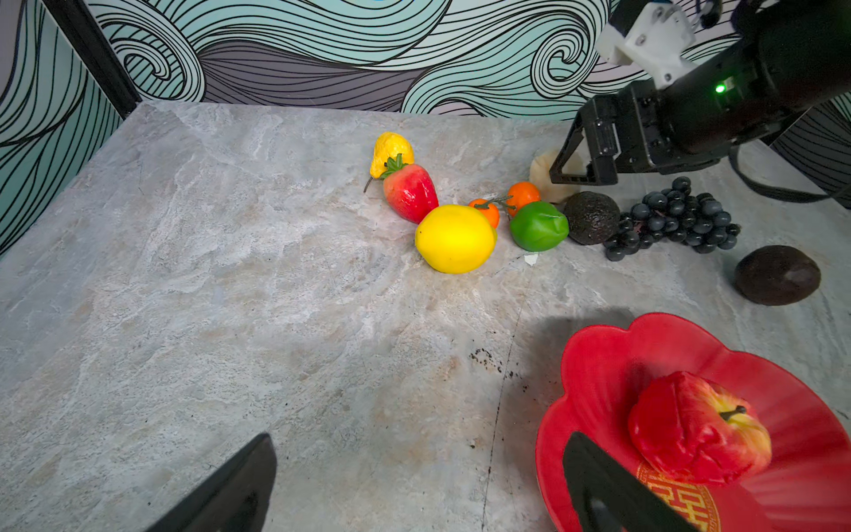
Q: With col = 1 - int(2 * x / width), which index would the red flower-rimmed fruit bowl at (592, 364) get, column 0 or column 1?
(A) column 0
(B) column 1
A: (A) column 0
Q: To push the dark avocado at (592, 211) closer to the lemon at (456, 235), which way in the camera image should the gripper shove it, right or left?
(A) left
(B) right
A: (A) left
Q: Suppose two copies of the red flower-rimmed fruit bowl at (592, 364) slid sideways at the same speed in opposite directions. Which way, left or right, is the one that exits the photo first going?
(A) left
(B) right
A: (B) right
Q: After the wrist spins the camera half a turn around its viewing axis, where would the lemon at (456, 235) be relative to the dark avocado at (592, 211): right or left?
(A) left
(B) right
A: (B) right
